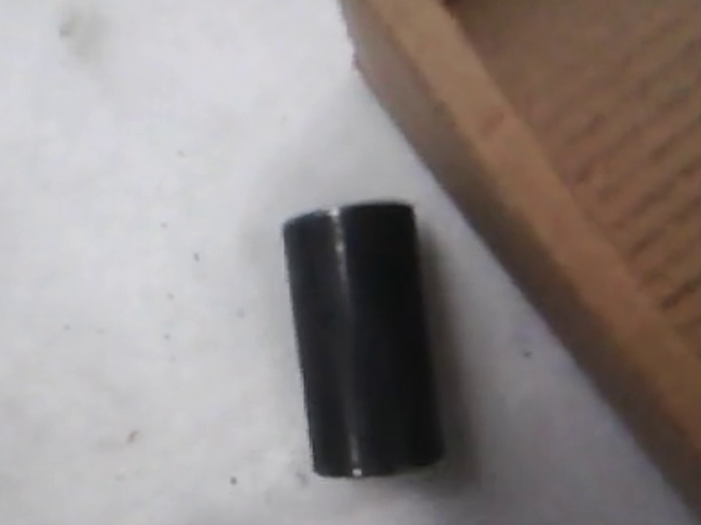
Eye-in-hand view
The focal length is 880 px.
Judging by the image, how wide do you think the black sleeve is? 17 mm.
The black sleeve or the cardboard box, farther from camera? The black sleeve.
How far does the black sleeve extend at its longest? 34 mm.
